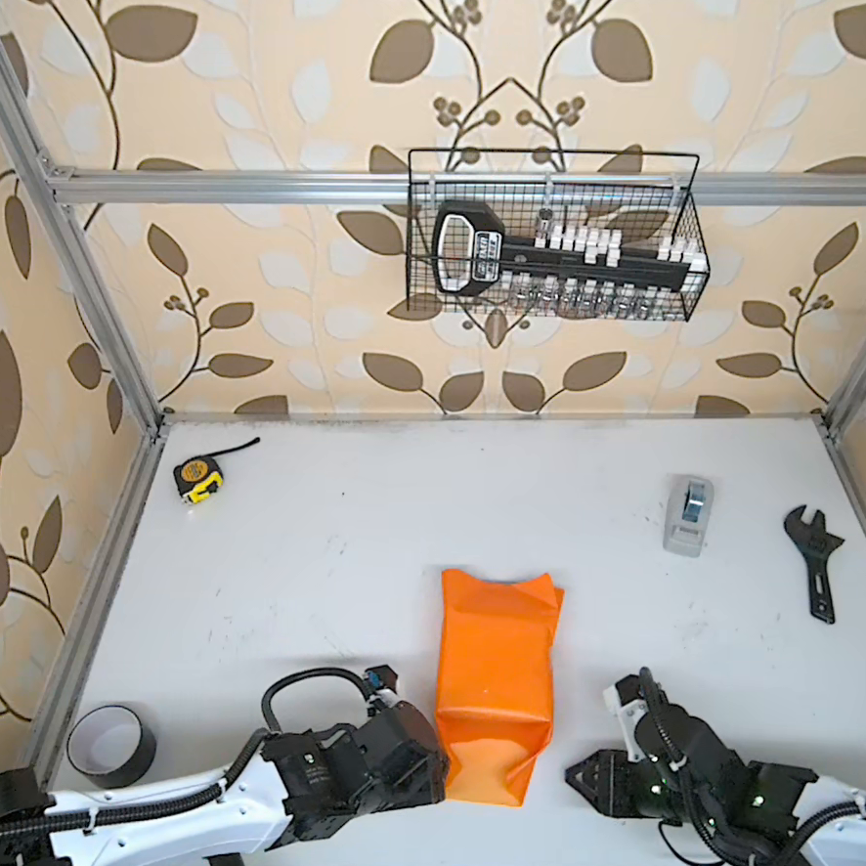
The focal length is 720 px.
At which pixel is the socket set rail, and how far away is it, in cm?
(473, 256), 86.2 cm
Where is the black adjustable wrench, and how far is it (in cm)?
(813, 537), 105.8 cm
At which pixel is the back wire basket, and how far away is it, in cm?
(491, 234), 83.3 cm
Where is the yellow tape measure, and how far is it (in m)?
(195, 478), 1.104 m
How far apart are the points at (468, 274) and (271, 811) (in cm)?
63.3
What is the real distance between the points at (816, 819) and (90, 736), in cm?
80.4
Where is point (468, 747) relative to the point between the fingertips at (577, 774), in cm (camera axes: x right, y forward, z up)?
-12.7, 2.4, 2.4
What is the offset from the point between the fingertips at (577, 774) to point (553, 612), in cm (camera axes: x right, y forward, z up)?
-1.5, 8.7, 17.7
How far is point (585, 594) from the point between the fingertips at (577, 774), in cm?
25.1
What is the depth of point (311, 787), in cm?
60.1
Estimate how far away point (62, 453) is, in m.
1.024
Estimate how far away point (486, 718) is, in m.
0.850
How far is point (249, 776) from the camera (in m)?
0.575
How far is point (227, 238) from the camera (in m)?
1.007
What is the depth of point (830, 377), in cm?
119.0
